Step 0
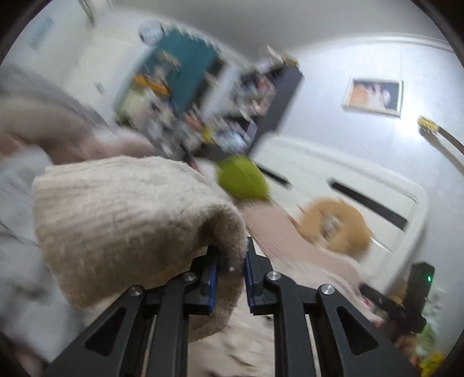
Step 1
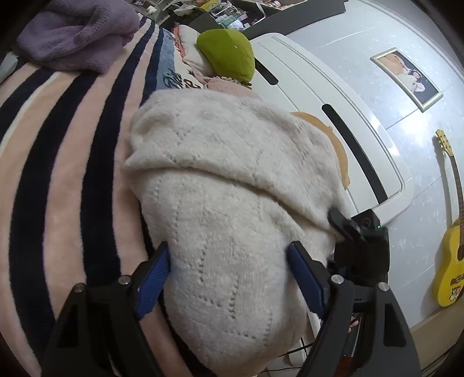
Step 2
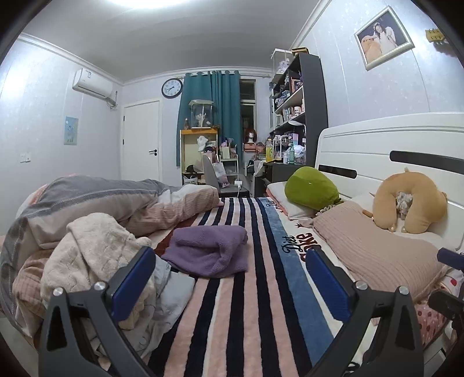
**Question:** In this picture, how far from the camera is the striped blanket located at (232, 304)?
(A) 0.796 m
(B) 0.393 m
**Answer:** B

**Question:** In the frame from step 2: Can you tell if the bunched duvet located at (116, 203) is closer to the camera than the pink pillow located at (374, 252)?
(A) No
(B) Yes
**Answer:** A

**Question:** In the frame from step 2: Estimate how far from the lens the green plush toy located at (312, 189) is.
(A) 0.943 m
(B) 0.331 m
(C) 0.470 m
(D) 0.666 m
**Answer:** A

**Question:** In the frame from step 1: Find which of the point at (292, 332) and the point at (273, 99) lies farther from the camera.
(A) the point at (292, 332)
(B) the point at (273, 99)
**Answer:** B

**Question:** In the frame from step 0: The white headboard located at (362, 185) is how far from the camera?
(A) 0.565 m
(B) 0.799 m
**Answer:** B

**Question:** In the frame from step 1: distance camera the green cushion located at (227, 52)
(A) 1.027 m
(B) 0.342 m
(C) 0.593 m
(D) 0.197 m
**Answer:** C

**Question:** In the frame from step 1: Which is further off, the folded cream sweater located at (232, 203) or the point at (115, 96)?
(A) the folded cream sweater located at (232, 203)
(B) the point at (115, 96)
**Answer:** B

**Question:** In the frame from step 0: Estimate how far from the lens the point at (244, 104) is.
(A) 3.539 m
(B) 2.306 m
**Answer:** B

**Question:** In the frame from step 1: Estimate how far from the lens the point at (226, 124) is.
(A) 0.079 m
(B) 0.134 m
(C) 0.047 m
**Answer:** B

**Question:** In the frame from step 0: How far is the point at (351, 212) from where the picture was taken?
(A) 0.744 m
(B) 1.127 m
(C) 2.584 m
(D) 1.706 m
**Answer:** A

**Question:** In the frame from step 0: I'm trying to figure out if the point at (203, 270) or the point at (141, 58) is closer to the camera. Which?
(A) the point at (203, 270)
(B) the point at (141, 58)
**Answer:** A

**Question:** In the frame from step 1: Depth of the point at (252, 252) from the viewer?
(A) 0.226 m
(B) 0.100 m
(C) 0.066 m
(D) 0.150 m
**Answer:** B

